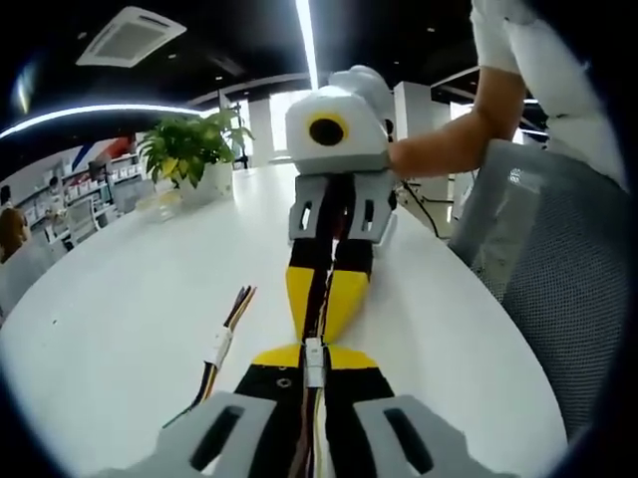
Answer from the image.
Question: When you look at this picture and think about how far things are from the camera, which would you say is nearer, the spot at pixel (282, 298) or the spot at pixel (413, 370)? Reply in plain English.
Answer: Looking at the spot at pixel (282, 298) and the spot at pixel (413, 370), the camera sits closer to the spot at pixel (413, 370).

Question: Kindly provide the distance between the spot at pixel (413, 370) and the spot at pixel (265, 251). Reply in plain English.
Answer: distance from the spot at pixel (413, 370) to the spot at pixel (265, 251) is roughly 22.3 cm

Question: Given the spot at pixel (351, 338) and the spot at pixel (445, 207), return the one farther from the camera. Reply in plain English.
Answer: Checking the spot at pixel (351, 338) against the spot at pixel (445, 207), the farther from the camera turns out to be the spot at pixel (445, 207).

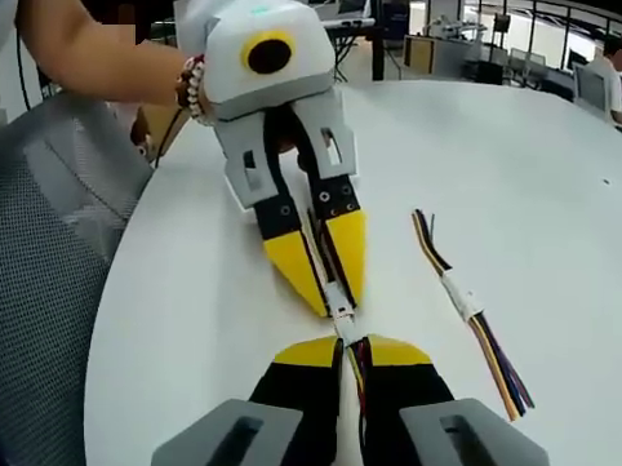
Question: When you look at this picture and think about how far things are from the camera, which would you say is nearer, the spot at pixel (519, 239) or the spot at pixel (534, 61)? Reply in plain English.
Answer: Looking at the spot at pixel (519, 239) and the spot at pixel (534, 61), the camera sits closer to the spot at pixel (519, 239).

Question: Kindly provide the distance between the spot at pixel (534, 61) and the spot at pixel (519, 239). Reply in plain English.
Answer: distance from the spot at pixel (534, 61) to the spot at pixel (519, 239) is roughly 550.8 cm

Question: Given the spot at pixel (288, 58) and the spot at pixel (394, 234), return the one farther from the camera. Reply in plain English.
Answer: Checking the spot at pixel (288, 58) against the spot at pixel (394, 234), the farther from the camera turns out to be the spot at pixel (394, 234).

